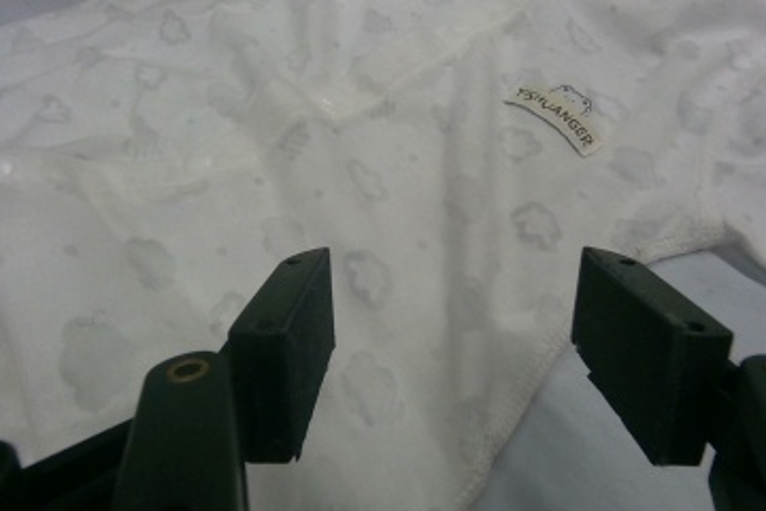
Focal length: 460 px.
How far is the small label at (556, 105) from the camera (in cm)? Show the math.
True size ≈ 3.5 cm
Endpoints: (528, 85), (599, 136)
Size in the image = √((599 − 528)² + (136 − 85)²) = 87 px
Distance = focal length × true size ÷ size in the image = 460 × 3.5 ÷ 87 = 18.5 cm
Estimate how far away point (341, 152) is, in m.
0.169
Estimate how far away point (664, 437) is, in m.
0.069
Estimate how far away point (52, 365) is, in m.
0.104
